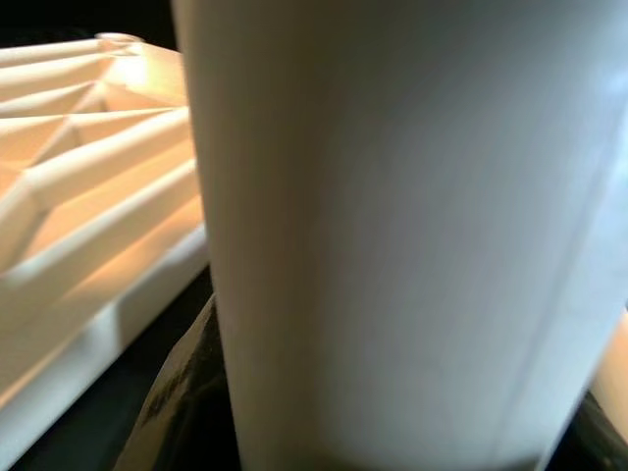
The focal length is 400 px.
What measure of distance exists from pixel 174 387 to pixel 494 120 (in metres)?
0.06

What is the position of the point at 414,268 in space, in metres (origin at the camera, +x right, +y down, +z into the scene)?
(0.012, 0.005, 0.047)

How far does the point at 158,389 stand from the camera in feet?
0.21

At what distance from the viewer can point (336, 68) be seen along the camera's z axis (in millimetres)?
40

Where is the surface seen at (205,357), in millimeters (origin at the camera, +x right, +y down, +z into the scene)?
(-17, 21, 63)

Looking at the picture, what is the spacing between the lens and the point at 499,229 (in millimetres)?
45

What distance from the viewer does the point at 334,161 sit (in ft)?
0.14

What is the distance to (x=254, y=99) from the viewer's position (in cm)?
4.5

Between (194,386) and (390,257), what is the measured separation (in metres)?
0.04

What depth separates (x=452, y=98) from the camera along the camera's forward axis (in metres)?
0.04

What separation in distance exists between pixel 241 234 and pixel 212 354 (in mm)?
24

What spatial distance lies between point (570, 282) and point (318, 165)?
35mm

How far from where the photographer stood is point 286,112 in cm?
4.3

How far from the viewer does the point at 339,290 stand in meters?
0.05

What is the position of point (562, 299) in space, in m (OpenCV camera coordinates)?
(0.032, 0.009, 0.050)

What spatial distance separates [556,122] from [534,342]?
0.093 feet

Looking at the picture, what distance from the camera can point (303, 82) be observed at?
4.1 cm
